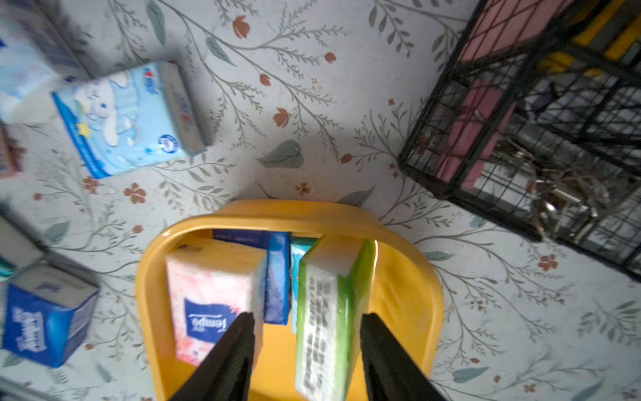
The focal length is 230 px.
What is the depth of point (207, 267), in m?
0.126
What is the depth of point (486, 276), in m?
0.186
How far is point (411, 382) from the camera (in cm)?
6.0
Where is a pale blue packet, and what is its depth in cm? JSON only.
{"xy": [128, 113], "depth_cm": 13.8}
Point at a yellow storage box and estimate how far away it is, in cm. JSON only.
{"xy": [406, 299], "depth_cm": 14.6}
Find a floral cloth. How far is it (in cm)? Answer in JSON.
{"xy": [310, 80], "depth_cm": 15.3}
